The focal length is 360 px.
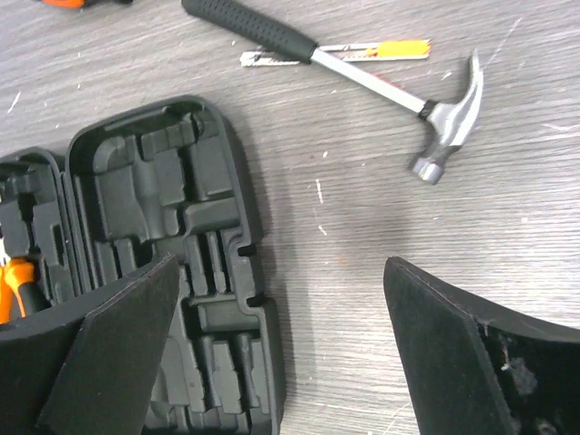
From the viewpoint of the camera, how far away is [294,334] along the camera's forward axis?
25.3 cm

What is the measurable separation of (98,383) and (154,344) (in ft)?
0.12

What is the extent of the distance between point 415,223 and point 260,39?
155 mm

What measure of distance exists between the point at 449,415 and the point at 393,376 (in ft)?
0.50

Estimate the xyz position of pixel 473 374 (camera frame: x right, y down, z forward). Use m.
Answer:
(0.042, 0.034, 0.079)

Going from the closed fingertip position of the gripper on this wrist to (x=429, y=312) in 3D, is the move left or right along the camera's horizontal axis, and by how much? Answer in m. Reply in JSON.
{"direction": "right", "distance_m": 0.044}

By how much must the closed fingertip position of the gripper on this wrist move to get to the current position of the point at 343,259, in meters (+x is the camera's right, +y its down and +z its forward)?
(0.041, 0.008, 0.089)

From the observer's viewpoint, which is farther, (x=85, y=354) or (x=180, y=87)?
(x=180, y=87)

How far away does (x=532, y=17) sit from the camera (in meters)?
0.20

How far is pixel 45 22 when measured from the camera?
0.32 meters

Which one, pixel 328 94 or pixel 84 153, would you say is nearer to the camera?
pixel 328 94

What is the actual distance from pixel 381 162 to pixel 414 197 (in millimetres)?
30

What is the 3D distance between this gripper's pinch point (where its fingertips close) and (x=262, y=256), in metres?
0.11

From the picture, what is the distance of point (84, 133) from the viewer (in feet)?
0.87

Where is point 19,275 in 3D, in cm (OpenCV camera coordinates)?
(-23.6, 4.8, 31.2)

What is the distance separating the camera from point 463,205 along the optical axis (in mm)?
212

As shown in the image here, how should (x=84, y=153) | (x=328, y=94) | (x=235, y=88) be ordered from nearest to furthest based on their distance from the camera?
(x=328, y=94)
(x=235, y=88)
(x=84, y=153)

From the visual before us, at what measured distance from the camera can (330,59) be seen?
22.5 cm

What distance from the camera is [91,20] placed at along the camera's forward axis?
0.30 metres

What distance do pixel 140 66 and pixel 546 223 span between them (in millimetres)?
305

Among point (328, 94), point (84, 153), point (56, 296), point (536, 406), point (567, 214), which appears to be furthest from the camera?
point (56, 296)

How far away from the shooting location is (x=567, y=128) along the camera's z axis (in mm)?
193

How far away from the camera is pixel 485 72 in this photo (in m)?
0.20

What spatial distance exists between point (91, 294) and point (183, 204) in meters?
0.16

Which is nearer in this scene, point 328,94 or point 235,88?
point 328,94

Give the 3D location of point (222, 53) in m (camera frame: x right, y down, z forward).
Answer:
(-0.046, -0.123, 0.260)

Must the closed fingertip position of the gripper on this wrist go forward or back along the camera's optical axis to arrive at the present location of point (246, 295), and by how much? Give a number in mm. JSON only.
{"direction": "forward", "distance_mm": 77}
